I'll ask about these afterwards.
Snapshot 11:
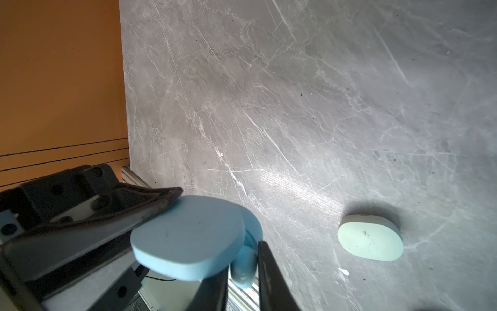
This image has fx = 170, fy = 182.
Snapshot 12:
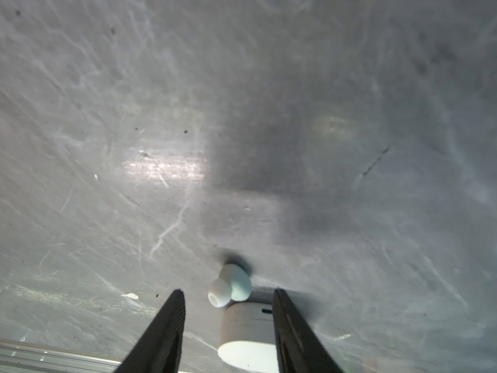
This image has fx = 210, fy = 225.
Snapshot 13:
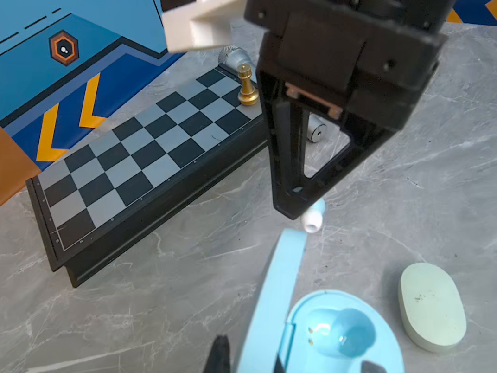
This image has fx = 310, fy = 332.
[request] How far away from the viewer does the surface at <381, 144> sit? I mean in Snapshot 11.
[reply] 18.8 centimetres
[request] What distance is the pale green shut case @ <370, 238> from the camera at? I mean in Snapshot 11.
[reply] 18.6 centimetres
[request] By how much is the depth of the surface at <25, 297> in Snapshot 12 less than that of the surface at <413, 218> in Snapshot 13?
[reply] 15.3 centimetres
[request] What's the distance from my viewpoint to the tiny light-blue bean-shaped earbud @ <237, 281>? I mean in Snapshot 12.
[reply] 11.7 centimetres
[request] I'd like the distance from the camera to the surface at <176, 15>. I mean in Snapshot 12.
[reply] 6.2 centimetres
